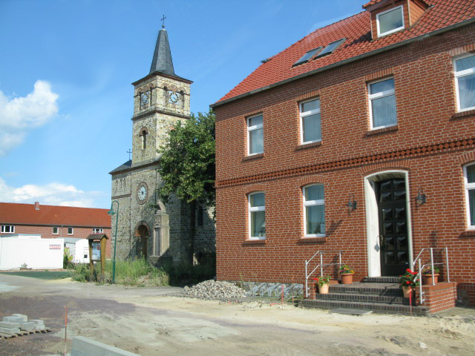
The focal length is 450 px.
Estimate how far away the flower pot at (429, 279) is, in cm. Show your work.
Edges: (422, 279), (438, 279)
True size ≈ 37.5 cm
Size in pixels = 438 - 422 = 16 px
Depth = focal length × true size / size in pixels = 450 × 37.5 / 16 = 1054.7 cm
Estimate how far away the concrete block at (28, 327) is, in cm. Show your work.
Edges: (20, 326), (35, 326)
True size ≈ 30.1 cm
Size in pixels = 35 - 20 = 15 px
Depth = focal length × true size / size in pixels = 450 × 30.1 / 15 = 903.0 cm
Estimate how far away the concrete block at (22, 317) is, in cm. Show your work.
Edges: (12, 314), (28, 318)
True size ≈ 33.7 cm
Size in pixels = √((28 - 12)² + (318 - 314)²) = 16 px
Depth = focal length × true size / size in pixels = 450 × 33.7 / 16 = 947.8 cm
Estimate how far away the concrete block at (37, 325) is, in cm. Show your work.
Edges: (30, 321), (43, 321)
True size ≈ 28.1 cm
Size in pixels = 43 - 30 = 13 px
Depth = focal length × true size / size in pixels = 450 × 28.1 / 13 = 972.7 cm
